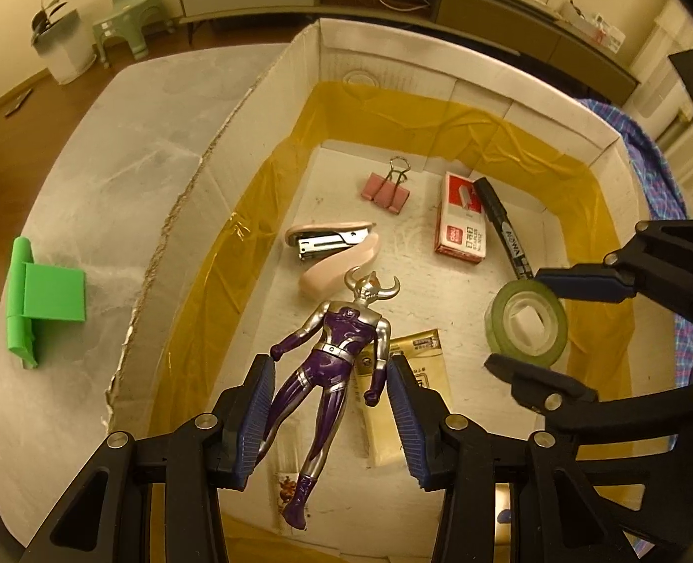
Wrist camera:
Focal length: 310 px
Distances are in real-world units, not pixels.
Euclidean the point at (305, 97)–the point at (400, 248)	0.123 m
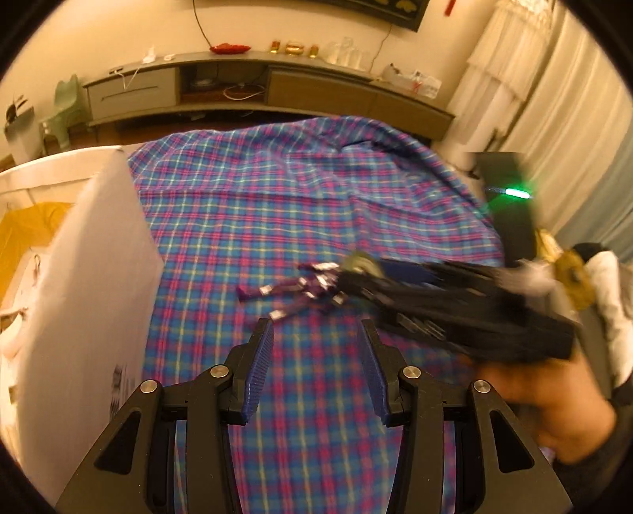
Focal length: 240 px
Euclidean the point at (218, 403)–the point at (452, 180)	0.391 m
